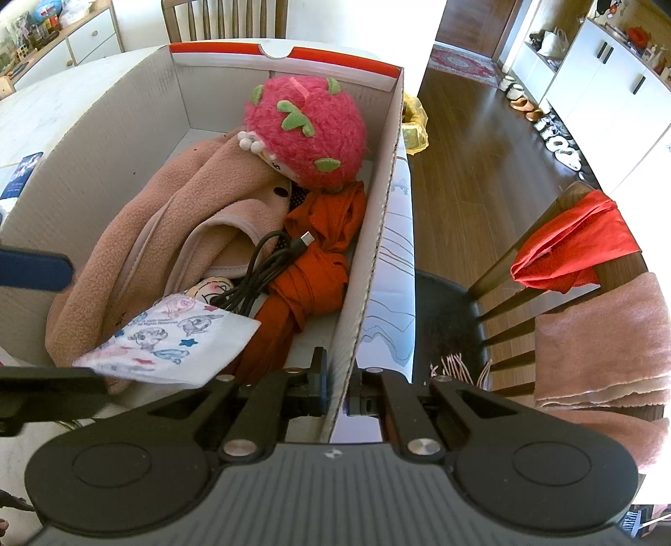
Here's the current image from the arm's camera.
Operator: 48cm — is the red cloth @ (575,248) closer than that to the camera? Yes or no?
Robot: Yes
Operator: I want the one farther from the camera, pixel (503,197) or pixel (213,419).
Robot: Pixel (503,197)
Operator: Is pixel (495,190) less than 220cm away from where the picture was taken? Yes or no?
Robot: Yes
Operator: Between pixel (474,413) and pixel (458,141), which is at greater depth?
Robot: Pixel (458,141)
